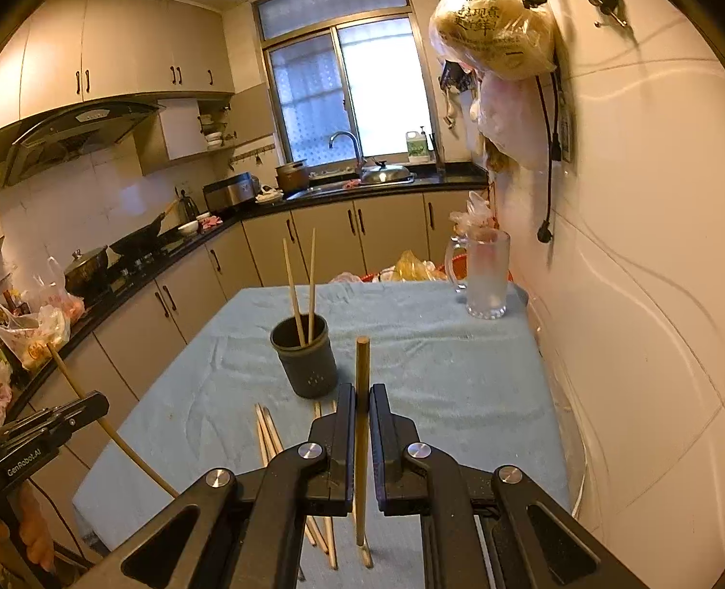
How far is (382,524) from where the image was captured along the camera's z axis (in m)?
0.235

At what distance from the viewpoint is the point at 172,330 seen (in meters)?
1.141

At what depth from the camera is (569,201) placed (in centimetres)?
47.2

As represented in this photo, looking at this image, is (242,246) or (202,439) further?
(242,246)

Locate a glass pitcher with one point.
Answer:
(488, 276)

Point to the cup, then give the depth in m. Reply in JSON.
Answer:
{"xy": [307, 363], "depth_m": 0.379}

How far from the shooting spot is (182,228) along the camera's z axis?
4.736 ft

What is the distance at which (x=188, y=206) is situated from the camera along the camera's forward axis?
1.685 metres

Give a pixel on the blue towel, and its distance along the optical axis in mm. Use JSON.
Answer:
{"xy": [435, 368], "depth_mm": 427}

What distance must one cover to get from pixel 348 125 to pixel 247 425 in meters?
2.079

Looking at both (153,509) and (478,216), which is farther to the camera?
(478,216)

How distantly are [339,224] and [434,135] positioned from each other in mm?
902

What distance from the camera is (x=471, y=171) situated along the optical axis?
1.560m

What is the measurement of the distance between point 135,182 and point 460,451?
2.064 m

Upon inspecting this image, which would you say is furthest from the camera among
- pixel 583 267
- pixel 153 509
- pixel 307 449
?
pixel 583 267

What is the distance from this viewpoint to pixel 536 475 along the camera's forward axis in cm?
24.2

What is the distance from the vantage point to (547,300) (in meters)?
0.652

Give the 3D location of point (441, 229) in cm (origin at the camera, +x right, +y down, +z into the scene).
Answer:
(40.7, -34.3, 147.7)

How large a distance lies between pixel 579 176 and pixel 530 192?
32.2 cm

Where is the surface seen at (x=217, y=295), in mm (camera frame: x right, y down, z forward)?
(-785, -4, 1476)
